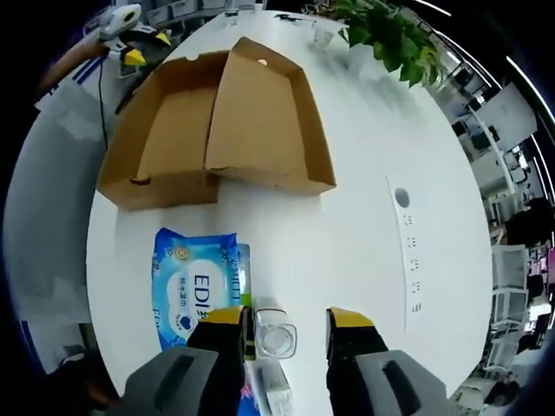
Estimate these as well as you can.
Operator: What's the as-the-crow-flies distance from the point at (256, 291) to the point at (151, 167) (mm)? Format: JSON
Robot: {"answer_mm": 252}
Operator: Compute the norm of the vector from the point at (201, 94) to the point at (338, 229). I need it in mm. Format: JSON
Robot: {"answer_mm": 374}
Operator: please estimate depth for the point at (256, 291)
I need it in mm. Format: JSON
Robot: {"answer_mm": 219}
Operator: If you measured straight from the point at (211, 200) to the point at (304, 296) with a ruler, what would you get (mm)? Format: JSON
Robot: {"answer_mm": 177}
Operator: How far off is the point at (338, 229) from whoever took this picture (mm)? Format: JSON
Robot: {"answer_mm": 260}
